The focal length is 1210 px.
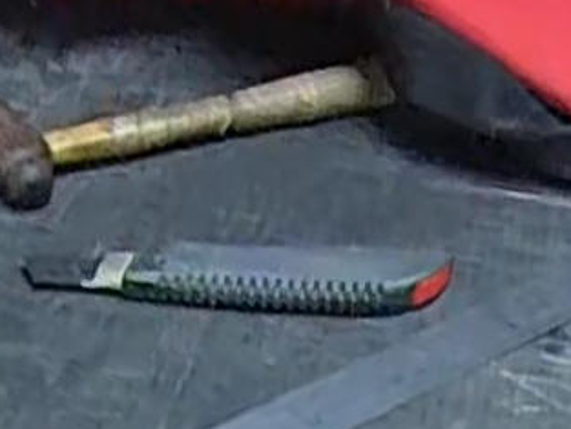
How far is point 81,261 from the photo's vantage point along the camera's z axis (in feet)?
1.64

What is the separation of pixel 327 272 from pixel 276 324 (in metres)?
0.03

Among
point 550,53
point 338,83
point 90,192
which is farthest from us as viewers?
point 550,53

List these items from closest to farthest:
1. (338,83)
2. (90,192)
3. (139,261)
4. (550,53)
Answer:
(139,261) < (90,192) < (338,83) < (550,53)

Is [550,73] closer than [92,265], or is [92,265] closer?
[92,265]

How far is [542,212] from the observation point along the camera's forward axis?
55.9 cm

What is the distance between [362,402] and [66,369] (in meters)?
0.11

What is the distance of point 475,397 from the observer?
441 millimetres

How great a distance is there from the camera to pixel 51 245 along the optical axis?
516mm

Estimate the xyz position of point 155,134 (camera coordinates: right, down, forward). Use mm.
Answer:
(-61, -38, 586)

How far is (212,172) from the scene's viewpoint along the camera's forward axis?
0.57 metres

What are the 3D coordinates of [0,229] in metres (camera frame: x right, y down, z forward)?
(-0.120, 0.006, 0.532)

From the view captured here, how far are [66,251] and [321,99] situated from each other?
0.548ft

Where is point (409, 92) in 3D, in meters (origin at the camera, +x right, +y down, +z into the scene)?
(0.062, -0.061, 0.602)

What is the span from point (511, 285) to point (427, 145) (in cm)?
11.7

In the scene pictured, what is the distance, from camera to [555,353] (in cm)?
46.3

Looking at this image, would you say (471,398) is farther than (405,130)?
No

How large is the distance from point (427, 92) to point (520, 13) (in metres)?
0.15

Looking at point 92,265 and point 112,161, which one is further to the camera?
point 112,161

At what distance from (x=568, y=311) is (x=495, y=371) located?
0.182 ft

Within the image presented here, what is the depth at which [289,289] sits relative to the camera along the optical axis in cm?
47.7

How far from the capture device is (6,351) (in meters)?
0.46

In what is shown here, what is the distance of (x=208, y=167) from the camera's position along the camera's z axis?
1.896 feet
